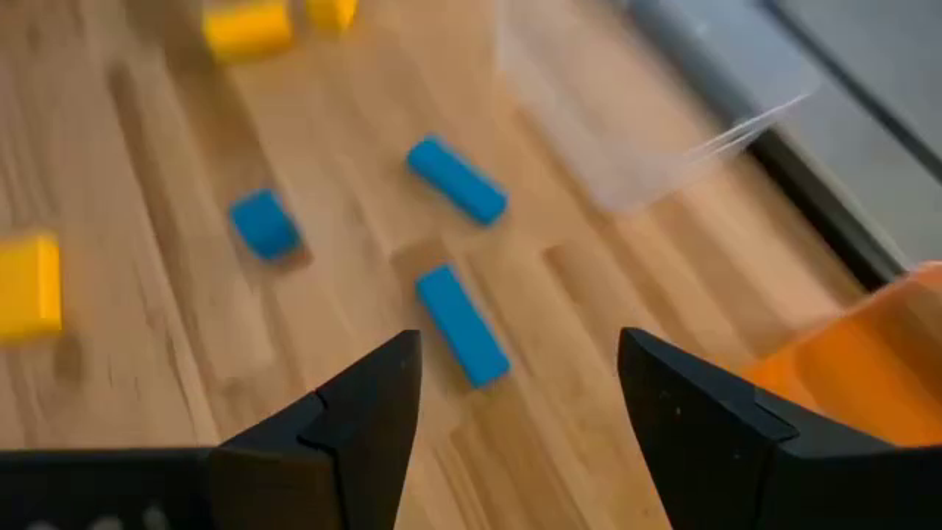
The distance from the fingertips to the blue cube near 267,225 is 0.237 meters.
In the pointing direction, the distance still to close between the jaws and the blue bar near 464,324 is 0.162 meters.
With the gripper as reference, the blue bar near 464,324 sits to the left.
